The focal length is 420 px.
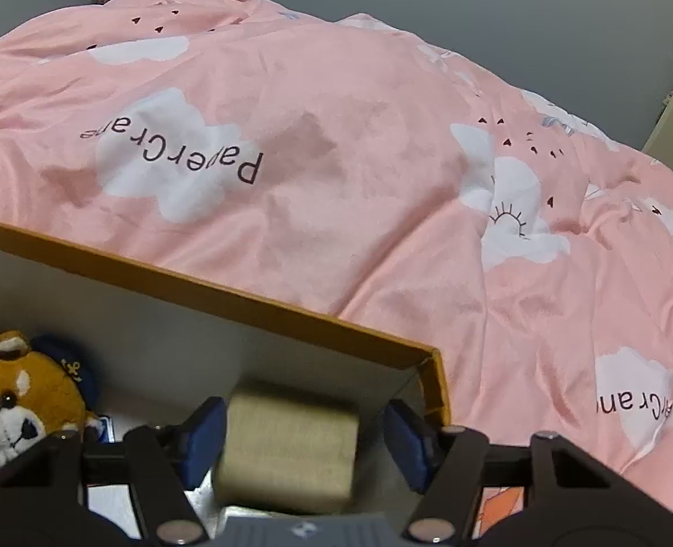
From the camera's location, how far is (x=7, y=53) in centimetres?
38.7

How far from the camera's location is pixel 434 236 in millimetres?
326

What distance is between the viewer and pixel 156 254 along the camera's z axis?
0.946ft

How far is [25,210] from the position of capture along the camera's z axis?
0.242 m

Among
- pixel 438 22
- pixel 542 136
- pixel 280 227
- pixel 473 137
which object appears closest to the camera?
pixel 280 227

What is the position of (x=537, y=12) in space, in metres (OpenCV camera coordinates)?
(0.827, -1.064, 1.369)

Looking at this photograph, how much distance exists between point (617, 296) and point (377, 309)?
0.297 metres

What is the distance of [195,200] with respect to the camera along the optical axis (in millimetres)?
306

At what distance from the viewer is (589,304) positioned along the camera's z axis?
1.172ft

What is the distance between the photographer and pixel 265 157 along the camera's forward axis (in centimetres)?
31.8

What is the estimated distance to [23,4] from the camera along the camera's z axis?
110.0cm

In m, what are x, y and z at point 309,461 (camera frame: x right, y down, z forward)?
(-0.011, 0.079, 0.170)

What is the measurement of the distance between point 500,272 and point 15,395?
357 mm

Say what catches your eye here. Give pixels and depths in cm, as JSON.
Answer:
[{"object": "box", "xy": [141, 276], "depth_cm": 14.5}, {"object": "tan block", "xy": [290, 446], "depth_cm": 17.2}, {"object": "pink duvet", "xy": [343, 161], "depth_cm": 32.5}]

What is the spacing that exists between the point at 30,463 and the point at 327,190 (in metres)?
0.279

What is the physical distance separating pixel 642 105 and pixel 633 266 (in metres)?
1.586

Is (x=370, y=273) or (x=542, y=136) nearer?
(x=370, y=273)

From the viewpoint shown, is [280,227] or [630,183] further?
[630,183]
